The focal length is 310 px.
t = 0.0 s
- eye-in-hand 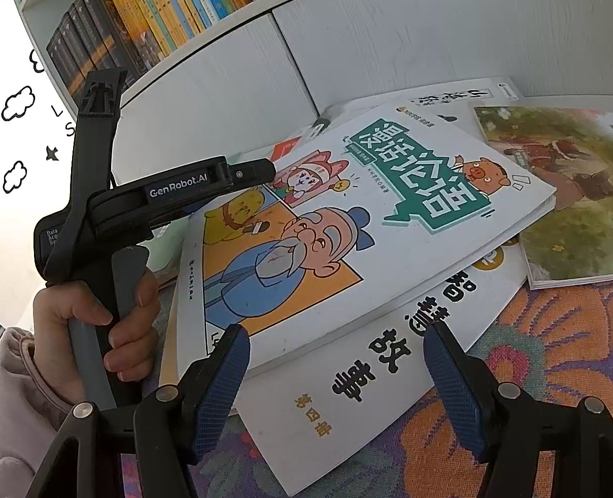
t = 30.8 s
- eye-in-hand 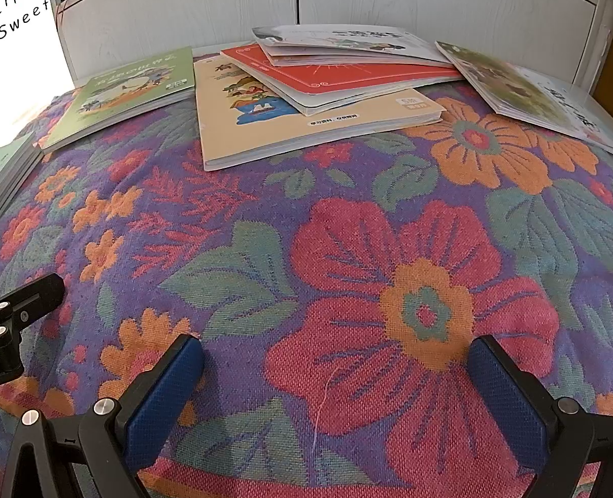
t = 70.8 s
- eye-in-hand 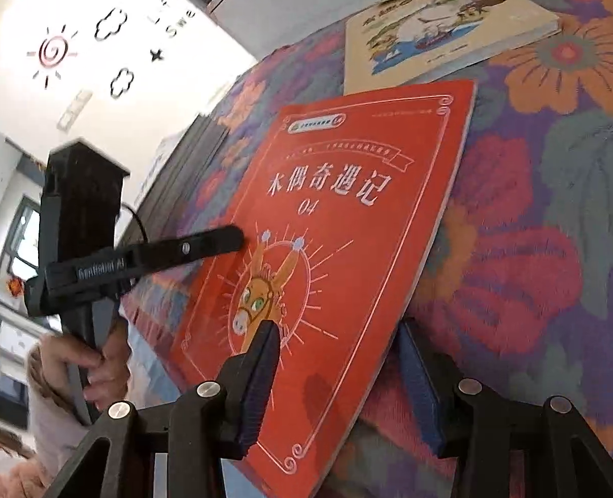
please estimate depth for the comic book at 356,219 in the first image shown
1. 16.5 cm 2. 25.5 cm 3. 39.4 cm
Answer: 1
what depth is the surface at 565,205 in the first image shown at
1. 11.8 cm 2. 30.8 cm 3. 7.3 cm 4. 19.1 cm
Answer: 1
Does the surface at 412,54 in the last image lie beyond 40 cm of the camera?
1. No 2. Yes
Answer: 1
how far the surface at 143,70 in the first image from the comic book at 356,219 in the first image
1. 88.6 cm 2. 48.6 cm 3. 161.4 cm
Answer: 2
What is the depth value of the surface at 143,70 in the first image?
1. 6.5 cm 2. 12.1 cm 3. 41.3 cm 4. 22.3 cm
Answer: 3
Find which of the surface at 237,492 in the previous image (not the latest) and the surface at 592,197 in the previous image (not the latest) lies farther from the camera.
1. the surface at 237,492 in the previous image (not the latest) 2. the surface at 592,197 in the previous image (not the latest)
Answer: 2
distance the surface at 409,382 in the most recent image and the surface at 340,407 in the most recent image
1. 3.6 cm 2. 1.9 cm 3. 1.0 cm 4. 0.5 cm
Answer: 1
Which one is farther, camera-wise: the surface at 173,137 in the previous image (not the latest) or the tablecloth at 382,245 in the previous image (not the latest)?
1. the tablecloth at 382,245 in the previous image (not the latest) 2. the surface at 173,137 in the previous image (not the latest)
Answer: 2
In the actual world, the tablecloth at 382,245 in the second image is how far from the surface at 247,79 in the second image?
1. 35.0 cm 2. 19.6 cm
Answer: 2
